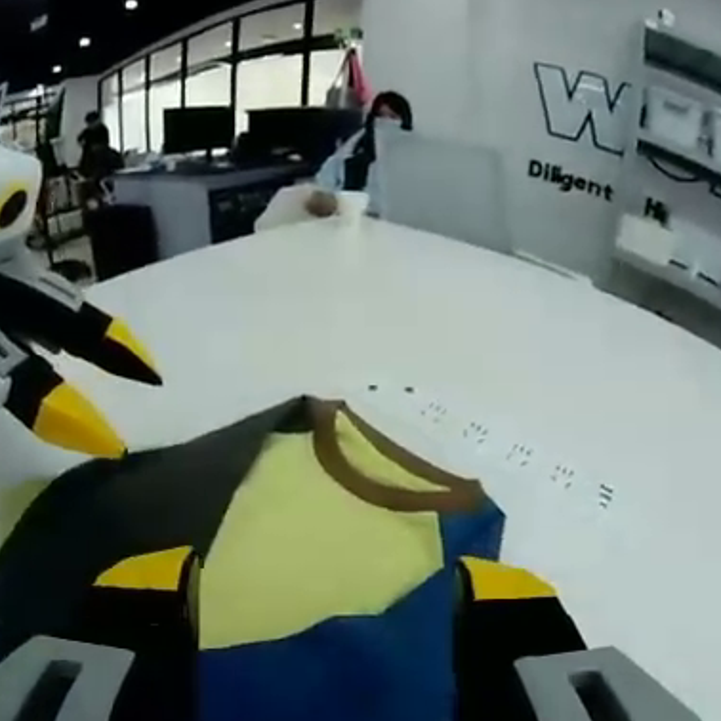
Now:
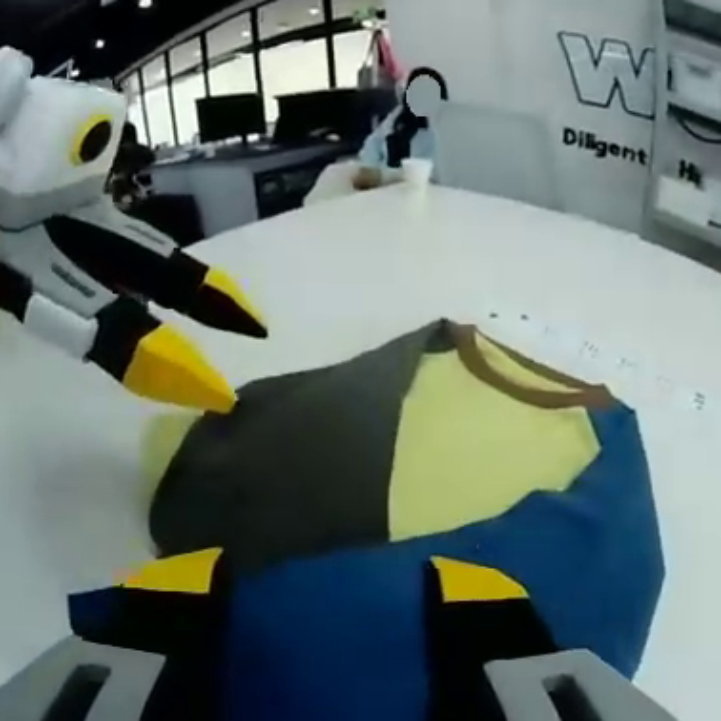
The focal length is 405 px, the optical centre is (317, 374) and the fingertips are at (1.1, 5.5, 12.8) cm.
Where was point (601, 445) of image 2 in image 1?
[444, 561]
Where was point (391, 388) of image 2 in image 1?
[226, 474]
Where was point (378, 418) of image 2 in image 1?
[205, 508]
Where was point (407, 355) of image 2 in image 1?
[251, 438]
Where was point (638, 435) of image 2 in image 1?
[497, 548]
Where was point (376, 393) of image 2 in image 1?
[209, 480]
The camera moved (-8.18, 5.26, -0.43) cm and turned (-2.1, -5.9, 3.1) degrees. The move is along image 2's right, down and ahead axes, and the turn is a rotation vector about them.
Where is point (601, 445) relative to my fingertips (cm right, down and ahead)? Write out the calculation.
In image 1: (444, 561)
Lens distortion: too large to triangulate
Depth by eye ≈ 21.7 cm
Right of the camera ≈ 18.9 cm
Down from the camera ≈ 4.7 cm
Offset = (right, down, depth) - fingertips = (18.9, 4.7, 21.7) - (1.1, 5.5, 12.8) = (17.8, -0.8, 8.9) cm
If I closed now, would that point be between the fingertips? no
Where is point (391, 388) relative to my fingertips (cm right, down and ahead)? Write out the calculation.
In image 1: (226, 474)
Lens distortion: small
Without the rotation = (226, 474) rotated by (2.1, 5.9, -3.1) degrees = (274, 460)
Parallax in x = 274 - 391 = -117 px
Pixels from centre = 274 - 317 = -43 px
Depth = (focal length * move right - pixels from centre * move ahead) / parallax = (405 * (-8.18) - (-43) * (-0.43)) / (-117) = (-3312.9 - 18.49) / (-117) = -3331.39 / (-117) = 28.5 cm
Right of the camera = (x - centre x) * depth / focal length = (391 - 317) * 28.5 / 405 = 5.2 cm
Down from the camera = (y - centre y) * depth / focal length = (388 - 374) * 28.5 / 405 = 1.0 cm
Offset = (right, down, depth) - fingertips = (5.2, 1.0, 28.5) - (1.1, 5.5, 12.8) = (4.1, -4.5, 15.7) cm
If I closed now, would that point be between the fingertips? no
